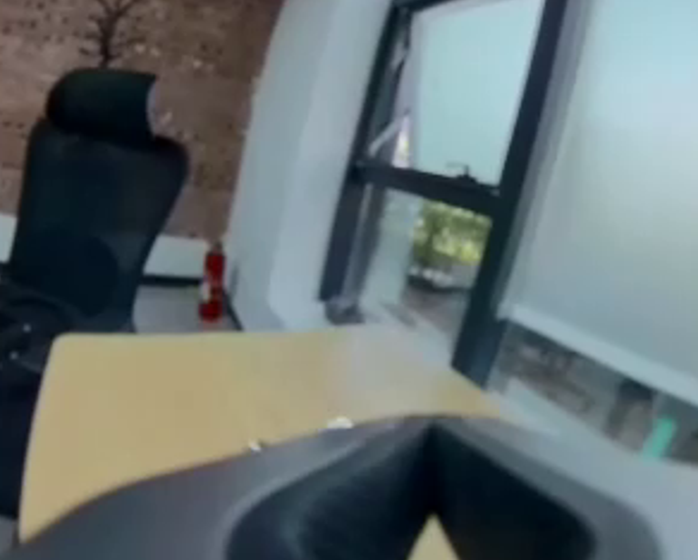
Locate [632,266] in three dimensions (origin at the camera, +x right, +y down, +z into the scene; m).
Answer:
(0.668, -0.016, 0.697)

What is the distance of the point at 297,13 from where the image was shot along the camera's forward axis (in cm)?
181.3

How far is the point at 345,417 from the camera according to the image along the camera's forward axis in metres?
0.472

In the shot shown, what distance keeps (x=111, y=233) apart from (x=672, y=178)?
133.9 cm

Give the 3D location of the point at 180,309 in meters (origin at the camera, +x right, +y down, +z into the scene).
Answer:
(-1.067, 0.200, 2.273)

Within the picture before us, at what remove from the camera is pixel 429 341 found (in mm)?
1453

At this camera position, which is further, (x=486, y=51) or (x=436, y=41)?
(x=436, y=41)

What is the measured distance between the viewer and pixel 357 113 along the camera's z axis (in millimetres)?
1554

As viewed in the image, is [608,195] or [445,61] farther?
[445,61]

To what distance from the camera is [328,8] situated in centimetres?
141.4

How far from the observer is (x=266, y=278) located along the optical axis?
171.5 cm

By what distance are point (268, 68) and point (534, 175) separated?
201.6 cm

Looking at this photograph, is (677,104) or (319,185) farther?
(319,185)

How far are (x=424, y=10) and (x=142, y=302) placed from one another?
231.3 centimetres

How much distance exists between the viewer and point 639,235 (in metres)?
0.679

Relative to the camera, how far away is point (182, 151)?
2.635ft

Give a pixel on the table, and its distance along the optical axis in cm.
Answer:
(175, 393), 44.9 cm

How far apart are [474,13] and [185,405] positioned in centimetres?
157.2
